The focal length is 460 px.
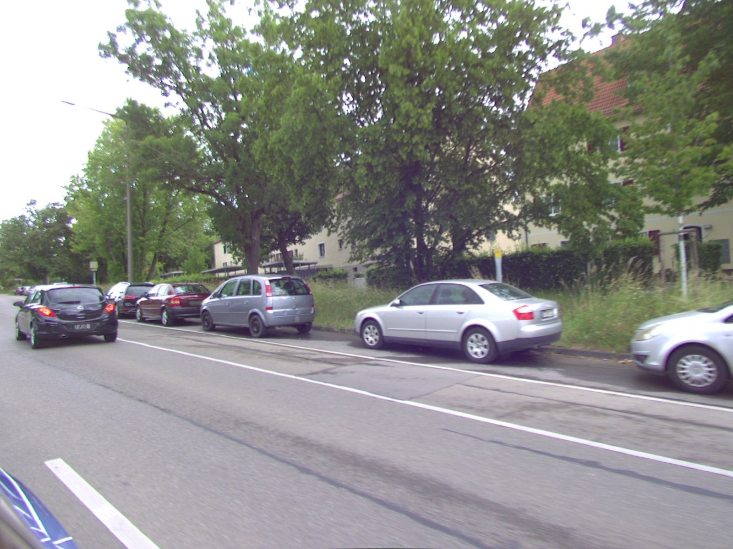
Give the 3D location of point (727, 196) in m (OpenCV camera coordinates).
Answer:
(11.87, -2.50, 14.47)

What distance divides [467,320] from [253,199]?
22893 millimetres

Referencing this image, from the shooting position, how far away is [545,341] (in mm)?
7356

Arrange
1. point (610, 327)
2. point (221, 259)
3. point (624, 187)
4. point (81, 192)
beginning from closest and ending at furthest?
1. point (610, 327)
2. point (624, 187)
3. point (81, 192)
4. point (221, 259)

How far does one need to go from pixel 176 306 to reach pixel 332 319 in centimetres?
530

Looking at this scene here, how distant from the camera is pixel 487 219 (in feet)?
49.6

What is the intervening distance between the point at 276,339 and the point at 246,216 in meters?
17.5

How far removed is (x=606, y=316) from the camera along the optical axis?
340 inches

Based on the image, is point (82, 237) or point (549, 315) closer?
point (549, 315)

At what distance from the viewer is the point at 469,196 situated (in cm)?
1607

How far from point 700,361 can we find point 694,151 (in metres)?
6.26

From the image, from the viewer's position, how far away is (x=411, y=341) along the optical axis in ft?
29.1

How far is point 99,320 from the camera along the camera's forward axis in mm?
10463

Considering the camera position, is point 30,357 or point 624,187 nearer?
point 30,357

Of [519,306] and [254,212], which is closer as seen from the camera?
[519,306]

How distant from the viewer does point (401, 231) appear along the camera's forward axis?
610 inches

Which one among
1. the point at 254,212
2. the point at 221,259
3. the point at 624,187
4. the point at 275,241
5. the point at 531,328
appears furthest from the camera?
the point at 221,259

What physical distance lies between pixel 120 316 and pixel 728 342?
11465 millimetres

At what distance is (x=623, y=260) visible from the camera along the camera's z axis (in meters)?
18.3

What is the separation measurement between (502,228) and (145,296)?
42.1 ft

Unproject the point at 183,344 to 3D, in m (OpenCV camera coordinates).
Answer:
(-4.33, 1.61, 11.09)

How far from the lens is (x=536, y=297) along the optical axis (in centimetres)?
805

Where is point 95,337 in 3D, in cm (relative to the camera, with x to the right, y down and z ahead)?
(-594, 134, 1036)
